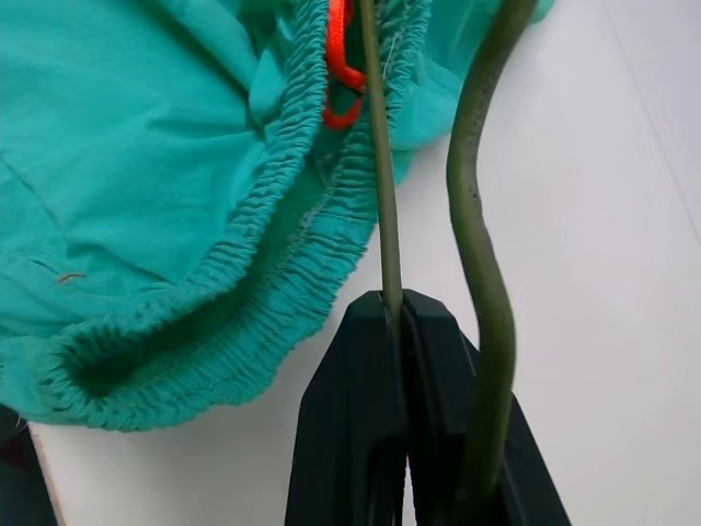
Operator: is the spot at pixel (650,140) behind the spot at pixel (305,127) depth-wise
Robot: yes
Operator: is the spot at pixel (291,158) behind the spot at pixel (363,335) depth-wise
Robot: yes
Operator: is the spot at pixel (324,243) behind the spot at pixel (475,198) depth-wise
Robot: yes
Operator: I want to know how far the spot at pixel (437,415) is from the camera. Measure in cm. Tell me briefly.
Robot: Looks like 6 cm.
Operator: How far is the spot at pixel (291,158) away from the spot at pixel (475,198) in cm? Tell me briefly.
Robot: Just about 5 cm.
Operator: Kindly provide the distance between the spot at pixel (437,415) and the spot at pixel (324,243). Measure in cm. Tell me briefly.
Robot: Around 5 cm, point to point.
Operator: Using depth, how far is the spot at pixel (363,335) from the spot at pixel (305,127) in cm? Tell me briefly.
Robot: My estimate is 5 cm.
